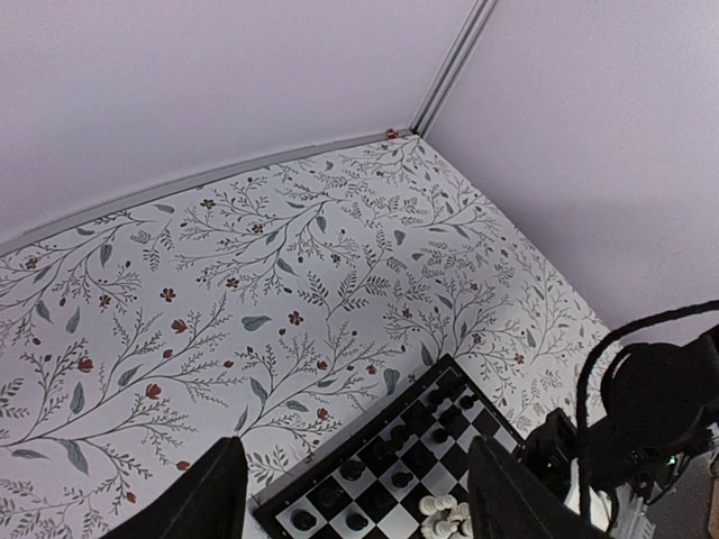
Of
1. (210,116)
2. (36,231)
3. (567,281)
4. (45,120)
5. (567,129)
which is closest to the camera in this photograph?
(45,120)

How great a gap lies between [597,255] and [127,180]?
803 millimetres

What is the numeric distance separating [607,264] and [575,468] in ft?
1.81

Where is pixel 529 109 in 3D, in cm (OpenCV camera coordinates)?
(33.3, -29.7, 64.4)

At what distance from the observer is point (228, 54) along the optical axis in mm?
396

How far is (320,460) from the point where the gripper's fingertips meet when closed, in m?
0.25

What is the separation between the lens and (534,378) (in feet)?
1.57

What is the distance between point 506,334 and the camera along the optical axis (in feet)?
1.68

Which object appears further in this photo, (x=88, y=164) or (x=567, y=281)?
(x=567, y=281)

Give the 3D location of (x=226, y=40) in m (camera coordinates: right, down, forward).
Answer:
(-0.152, -0.261, 0.380)

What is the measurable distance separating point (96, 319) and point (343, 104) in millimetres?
502

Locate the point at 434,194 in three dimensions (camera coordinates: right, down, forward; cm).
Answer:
(13.8, -12.2, 66.0)

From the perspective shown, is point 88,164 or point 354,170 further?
point 354,170

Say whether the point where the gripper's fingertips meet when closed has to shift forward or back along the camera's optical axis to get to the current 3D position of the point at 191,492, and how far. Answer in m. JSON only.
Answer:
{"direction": "back", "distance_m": 0.030}

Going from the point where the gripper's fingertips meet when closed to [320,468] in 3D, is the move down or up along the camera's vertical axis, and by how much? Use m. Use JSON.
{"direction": "down", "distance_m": 0.130}

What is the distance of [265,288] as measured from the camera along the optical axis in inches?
16.70

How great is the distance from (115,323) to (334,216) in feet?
1.05

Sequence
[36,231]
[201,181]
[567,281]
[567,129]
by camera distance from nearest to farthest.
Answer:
1. [36,231]
2. [201,181]
3. [567,129]
4. [567,281]

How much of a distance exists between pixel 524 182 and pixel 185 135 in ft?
2.04

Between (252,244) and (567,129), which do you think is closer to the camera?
(252,244)

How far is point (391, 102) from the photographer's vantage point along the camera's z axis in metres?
0.71

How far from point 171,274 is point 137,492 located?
23.1cm

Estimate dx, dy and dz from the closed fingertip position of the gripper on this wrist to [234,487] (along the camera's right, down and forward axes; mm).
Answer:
(-32, 6, -10)

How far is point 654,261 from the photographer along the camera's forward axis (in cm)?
56.3

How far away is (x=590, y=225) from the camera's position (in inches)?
25.12

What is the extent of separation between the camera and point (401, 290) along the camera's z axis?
49.3 cm

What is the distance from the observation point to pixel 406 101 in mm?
733
